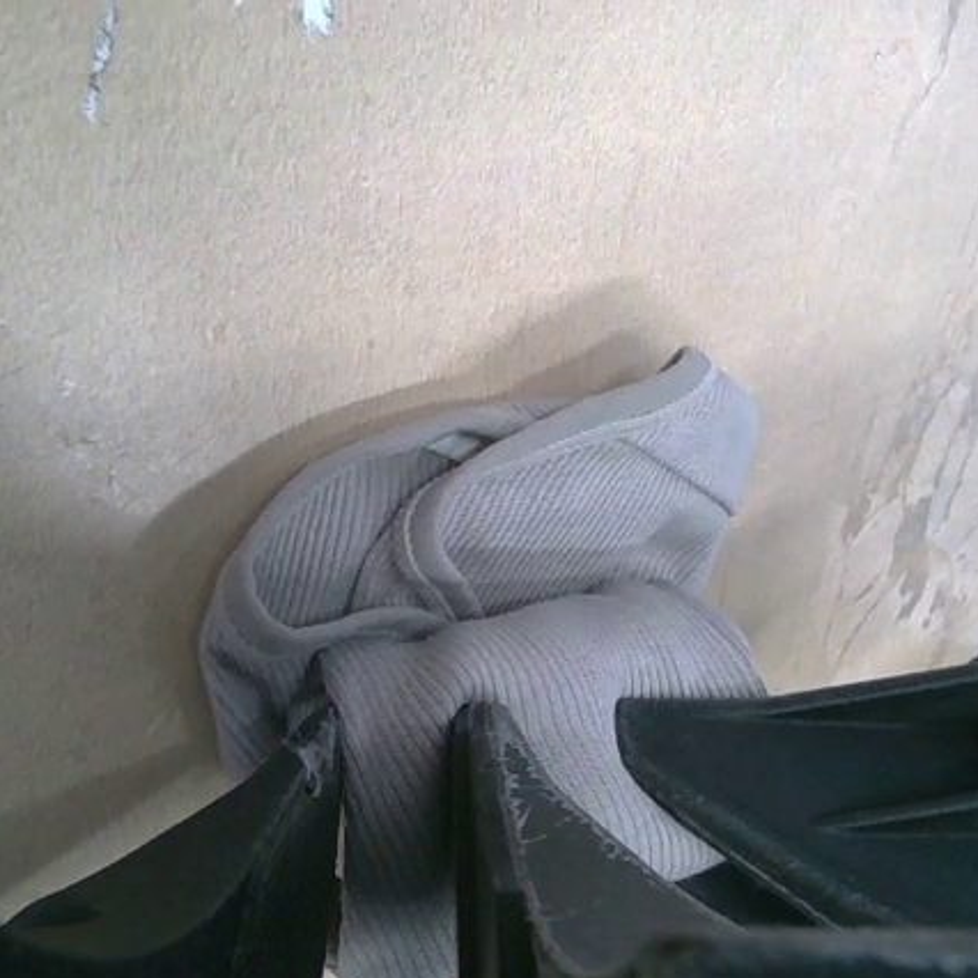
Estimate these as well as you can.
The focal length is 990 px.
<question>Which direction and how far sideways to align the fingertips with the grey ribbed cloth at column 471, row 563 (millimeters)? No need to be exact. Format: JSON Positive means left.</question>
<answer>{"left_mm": -8}</answer>
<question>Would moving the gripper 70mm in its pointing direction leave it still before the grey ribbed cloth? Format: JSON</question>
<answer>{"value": false}</answer>
